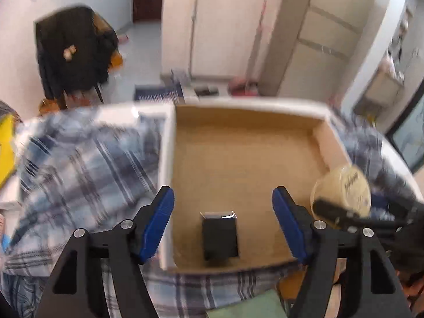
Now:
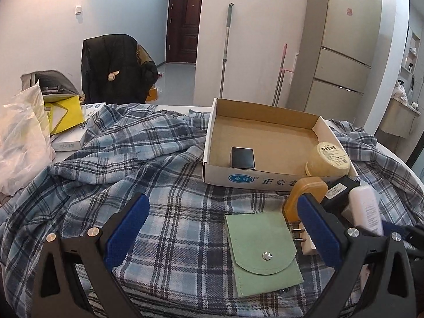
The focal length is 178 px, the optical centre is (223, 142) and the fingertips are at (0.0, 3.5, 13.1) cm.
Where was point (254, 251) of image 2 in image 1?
out of view
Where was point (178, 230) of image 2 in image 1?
out of view
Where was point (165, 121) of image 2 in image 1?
[100, 156]
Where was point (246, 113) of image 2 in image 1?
[219, 119]
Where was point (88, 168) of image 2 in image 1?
[34, 261]
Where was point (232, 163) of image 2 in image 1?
[206, 250]
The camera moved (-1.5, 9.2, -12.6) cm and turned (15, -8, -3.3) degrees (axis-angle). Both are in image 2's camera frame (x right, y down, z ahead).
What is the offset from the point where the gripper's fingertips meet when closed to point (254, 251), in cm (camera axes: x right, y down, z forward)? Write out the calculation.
Same point in image 1: out of view, so can't triangulate
Depth ≈ 15.1 cm
Right of the camera ≈ 3.1 cm
Down from the camera ≈ 10.8 cm
Offset = (right, down, depth) - fingertips = (3.1, 10.8, 15.1) - (0.0, 3.5, 13.1) = (3.1, 7.3, 2.0) cm
Between the fingers? no
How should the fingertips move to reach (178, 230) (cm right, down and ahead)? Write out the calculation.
Same point in image 1: out of view, so can't triangulate
Depth ≈ 17.4 cm
Right of the camera ≈ -4.9 cm
Down from the camera ≈ 9.7 cm
Offset = (right, down, depth) - fingertips = (-4.9, 9.7, 17.4) - (0.0, 3.5, 13.1) = (-4.9, 6.2, 4.3) cm
Between the fingers? no
